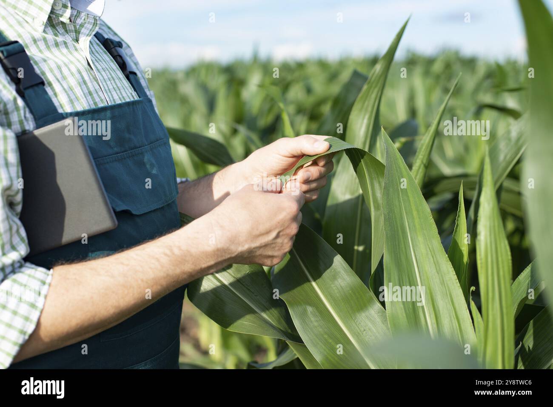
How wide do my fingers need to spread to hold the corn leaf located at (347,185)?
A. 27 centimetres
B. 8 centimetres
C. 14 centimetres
B
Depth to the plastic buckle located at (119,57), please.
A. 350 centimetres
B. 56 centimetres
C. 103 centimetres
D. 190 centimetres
C
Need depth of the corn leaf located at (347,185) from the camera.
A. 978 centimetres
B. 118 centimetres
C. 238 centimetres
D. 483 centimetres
B
